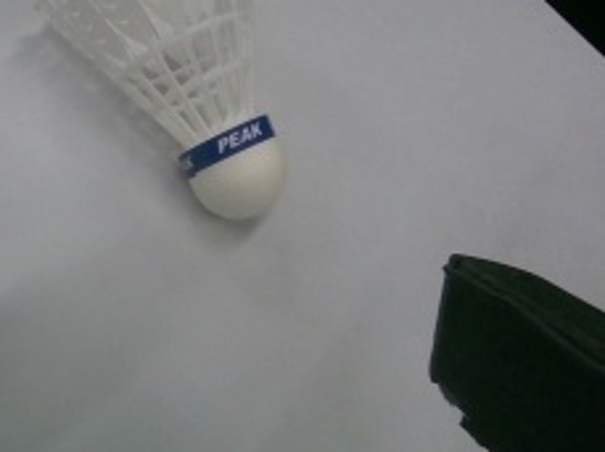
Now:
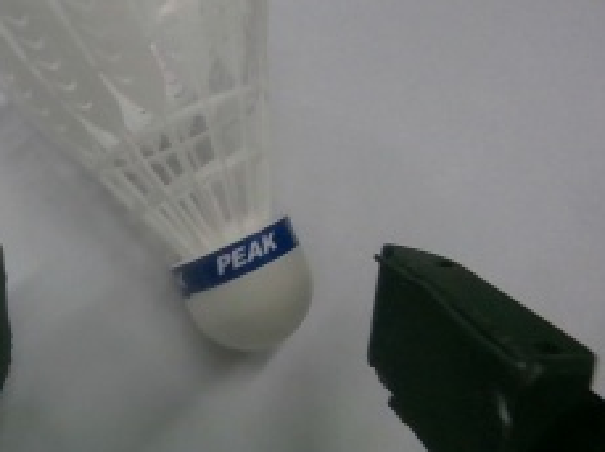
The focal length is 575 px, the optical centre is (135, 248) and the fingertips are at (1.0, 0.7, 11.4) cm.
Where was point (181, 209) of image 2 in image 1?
[190, 105]
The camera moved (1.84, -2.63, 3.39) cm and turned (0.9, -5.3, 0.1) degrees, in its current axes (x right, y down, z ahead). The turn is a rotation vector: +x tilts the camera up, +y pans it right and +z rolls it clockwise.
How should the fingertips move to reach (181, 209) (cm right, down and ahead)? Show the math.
In image 1: (190, 105)
Lens distortion: small
Without the rotation = (190, 105) rotated by (-0.9, 5.3, -0.1) degrees = (244, 113)
Parallax in y = 113 - 209 = -96 px
Pixels from centre = 113 - 248 = -135 px
Depth = (focal length * move down - pixels from centre * move ahead) / parallax = (575 * (-2.63) - (-135) * 3.39) / (-96) = (-1512.25 - (-457.65)) / (-96) = -1054.6 / (-96) = 11.0 cm
Right of the camera = (x - centre x) * depth / focal length = (181 - 135) * 11.0 / 575 = 0.9 cm
Down from the camera = (y - centre y) * depth / focal length = (209 - 248) * 11.0 / 575 = -0.7 cm
Offset = (right, down, depth) - fingertips = (0.9, -0.7, 11.0) - (1.0, 0.7, 11.4) = (-0.1, -1.4, -0.4) cm
Between the fingers? maybe
